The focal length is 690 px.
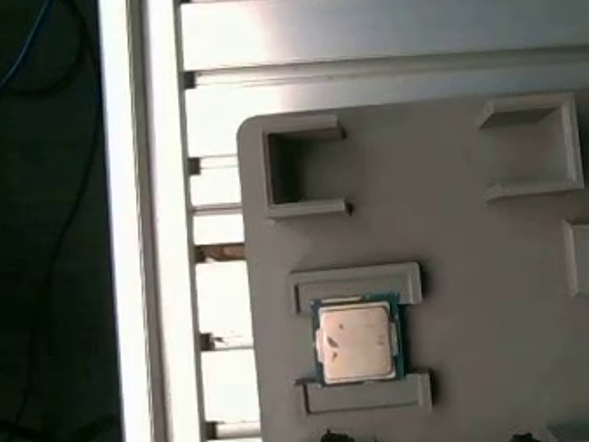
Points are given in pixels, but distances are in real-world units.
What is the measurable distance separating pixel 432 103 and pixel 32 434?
1.09 metres

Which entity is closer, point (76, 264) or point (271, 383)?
point (271, 383)

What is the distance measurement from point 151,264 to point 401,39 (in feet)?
0.51

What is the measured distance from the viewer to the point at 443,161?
303mm

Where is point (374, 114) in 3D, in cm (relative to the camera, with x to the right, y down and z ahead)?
(3.6, -4.8, 30.7)

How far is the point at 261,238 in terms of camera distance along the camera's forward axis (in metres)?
0.31

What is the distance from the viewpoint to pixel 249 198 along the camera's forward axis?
0.32m

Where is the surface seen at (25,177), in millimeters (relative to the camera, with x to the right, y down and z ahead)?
(-446, -74, 1215)

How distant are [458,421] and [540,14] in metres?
0.19

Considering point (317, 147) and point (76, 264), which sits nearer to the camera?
point (317, 147)

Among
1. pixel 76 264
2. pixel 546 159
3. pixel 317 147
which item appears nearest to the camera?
pixel 546 159

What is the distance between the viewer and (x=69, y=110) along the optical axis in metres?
1.21

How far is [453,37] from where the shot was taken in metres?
0.31

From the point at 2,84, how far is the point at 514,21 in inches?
43.13

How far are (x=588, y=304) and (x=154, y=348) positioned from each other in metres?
0.20

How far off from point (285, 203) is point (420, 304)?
0.244ft

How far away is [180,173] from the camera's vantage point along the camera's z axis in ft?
1.06

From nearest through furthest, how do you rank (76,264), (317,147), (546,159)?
1. (546,159)
2. (317,147)
3. (76,264)

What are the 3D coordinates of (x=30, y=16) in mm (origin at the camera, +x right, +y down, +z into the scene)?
(-442, -347, 1215)

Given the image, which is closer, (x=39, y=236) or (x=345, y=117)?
(x=345, y=117)

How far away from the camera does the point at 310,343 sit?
306mm

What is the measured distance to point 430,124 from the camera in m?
0.30

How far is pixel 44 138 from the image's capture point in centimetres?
121.2
